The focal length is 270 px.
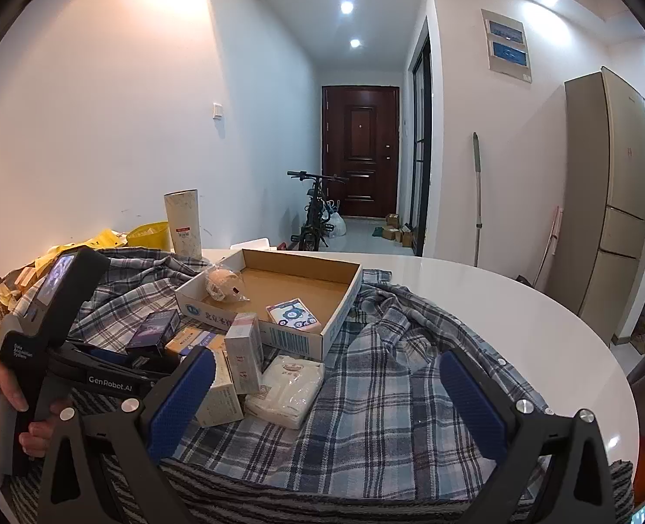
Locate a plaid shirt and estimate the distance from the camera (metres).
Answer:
[392, 372], 0.258 metres

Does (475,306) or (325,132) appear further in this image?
(325,132)

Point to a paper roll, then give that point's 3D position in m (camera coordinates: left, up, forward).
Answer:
[184,225], at (0.312, 0.085, 0.541)

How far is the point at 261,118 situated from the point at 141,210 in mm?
1346

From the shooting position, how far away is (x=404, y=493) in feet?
0.438

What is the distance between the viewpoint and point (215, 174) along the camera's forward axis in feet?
4.489

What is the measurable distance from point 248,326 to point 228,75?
1661 mm

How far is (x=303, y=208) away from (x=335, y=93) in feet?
6.846

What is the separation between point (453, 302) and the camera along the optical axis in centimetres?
41.3

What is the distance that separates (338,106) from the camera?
368.5cm

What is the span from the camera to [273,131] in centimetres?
209.2

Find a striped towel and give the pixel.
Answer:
(327, 493)

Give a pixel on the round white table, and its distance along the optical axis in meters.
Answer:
(500, 303), 0.402 meters

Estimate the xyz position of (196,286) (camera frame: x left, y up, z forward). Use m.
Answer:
(0.203, -0.037, 0.394)

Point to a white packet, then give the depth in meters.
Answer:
(288, 389), 0.218 meters

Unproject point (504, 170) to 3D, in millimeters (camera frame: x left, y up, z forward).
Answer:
(-1097, 566, 1265)

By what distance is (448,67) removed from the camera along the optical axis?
1.122 meters

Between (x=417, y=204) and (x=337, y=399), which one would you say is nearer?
(x=337, y=399)

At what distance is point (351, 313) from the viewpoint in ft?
1.246

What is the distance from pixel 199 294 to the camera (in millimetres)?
400

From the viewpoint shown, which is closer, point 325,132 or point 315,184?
point 315,184

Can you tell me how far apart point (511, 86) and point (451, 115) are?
1.684ft
